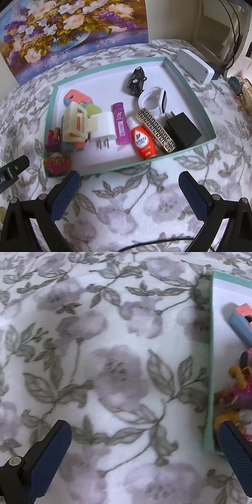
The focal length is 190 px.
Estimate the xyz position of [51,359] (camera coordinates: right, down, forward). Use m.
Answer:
(-0.093, -0.022, 0.215)

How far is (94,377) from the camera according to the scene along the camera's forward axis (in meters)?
0.20

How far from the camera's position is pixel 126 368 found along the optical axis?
203mm

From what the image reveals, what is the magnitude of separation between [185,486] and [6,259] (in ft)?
1.84

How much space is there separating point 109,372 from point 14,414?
0.429 feet

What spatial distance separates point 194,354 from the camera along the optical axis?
202 millimetres

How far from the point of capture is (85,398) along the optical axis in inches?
7.73

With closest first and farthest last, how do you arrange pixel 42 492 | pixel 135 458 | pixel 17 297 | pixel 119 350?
pixel 42 492, pixel 135 458, pixel 119 350, pixel 17 297

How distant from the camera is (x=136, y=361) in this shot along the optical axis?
0.673 ft

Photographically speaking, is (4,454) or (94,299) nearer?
(4,454)

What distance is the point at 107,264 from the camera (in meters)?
0.26

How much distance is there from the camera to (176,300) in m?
0.23

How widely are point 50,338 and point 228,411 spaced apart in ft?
0.73

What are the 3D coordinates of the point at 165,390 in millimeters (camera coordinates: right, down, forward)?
(42, 14, 192)

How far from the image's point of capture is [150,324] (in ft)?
0.72

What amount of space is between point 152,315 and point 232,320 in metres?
0.10

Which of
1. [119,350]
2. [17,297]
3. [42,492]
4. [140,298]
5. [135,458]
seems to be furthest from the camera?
[17,297]

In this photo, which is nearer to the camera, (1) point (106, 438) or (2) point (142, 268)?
(1) point (106, 438)

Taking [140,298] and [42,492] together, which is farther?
[140,298]

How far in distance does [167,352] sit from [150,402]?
0.202ft

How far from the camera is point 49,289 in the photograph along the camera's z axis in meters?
0.24

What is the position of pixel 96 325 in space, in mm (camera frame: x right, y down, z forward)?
(-37, -65, 225)

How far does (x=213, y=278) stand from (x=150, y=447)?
8.67 inches
